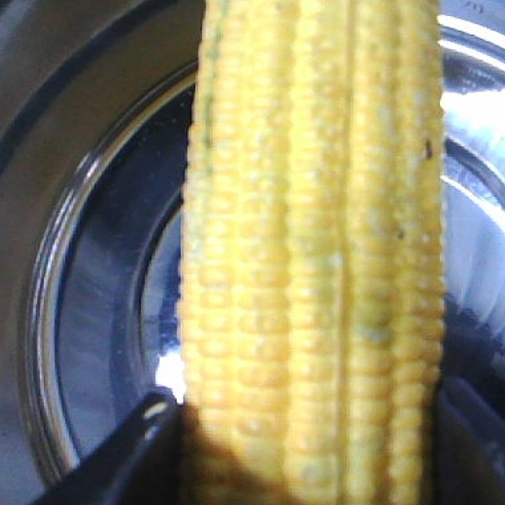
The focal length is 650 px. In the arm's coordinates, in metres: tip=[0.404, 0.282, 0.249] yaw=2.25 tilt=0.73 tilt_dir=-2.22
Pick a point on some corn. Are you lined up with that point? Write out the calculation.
Corn: at (312, 307)
Where the gripper would land if it went straight down: (305, 429)
Error right in the picture ≈ 0.007 m
Error up in the picture ≈ 0.016 m
Picture right, in the arm's axes = (cos(yaw), sin(yaw)) = (cos(2.25), sin(2.25)) = (-0.628, 0.778)
Picture up, in the arm's axes = (-sin(yaw), cos(yaw)) = (-0.778, -0.628)
Move = error right * picture right + error up * picture up = 0.007 * (-0.628, 0.778) + 0.016 * (-0.778, -0.628) = (-0.017, -0.005) m
New position = tip + move = (0.404, 0.282) + (-0.017, -0.005) = (0.387, 0.277) m
Length of the move = sqrt((-0.017)^2 + (-0.005)^2) = 0.018 m
Lined up (within 0.02 m)? 0.018 < 0.02, so yes
